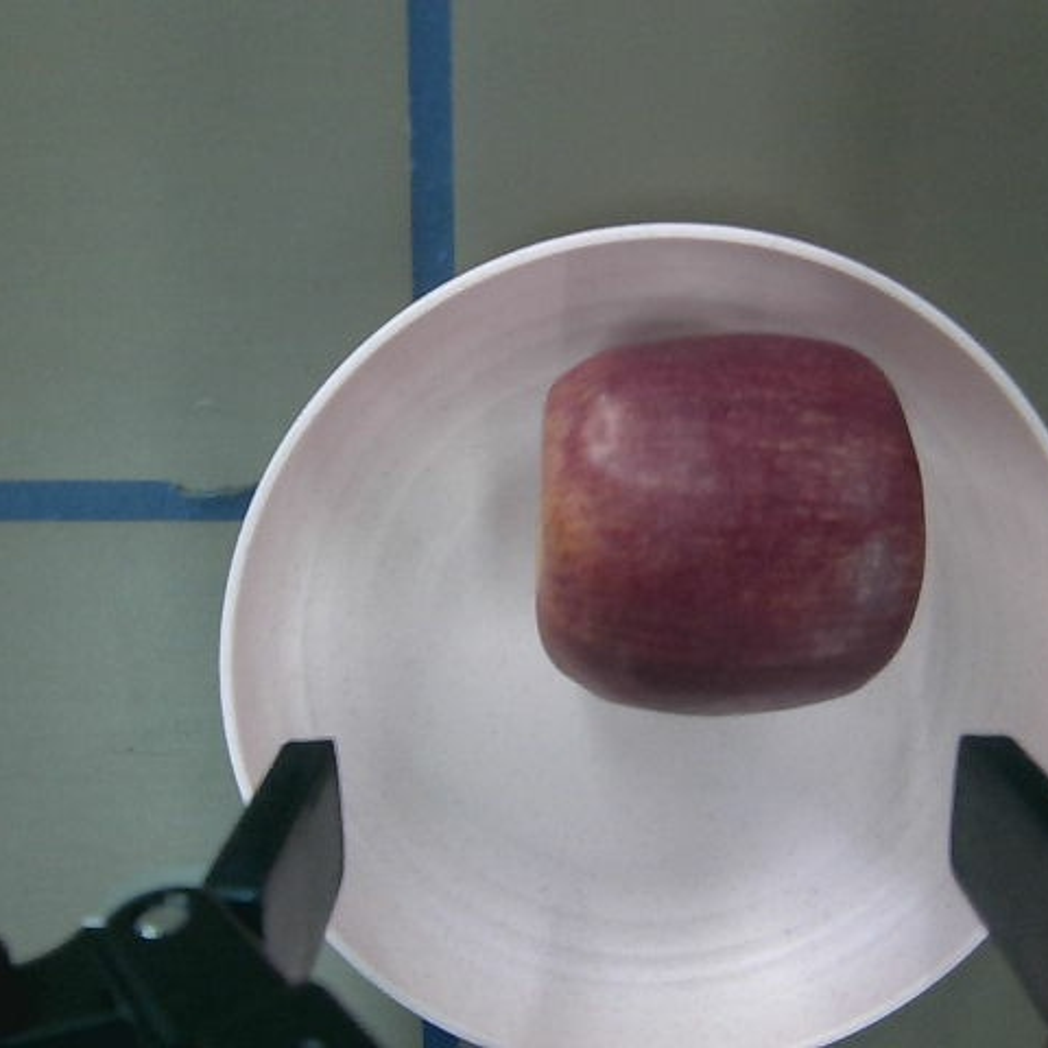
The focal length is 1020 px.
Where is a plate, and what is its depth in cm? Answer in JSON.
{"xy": [584, 872], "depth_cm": 25.5}
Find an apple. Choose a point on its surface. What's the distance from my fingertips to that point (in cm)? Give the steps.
Where the fingertips would meet: at (644, 768), depth ≈ 15.9 cm
Apple: at (734, 536), depth ≈ 16.1 cm
Forward = object depth - fingertip depth = 16.1 - 15.9 = 0.2 cm
Right of the fingertips ≈ 1.4 cm
Down from the fingertips ≈ -3.6 cm
Straight-line distance = sqrt(forward^2 + right^2 + down^2) = sqrt(0.2^2 + 1.4^2 + (-3.6)^2) = 3.9 cm
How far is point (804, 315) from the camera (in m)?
0.216
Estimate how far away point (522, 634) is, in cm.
24.5
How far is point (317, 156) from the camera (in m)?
0.229
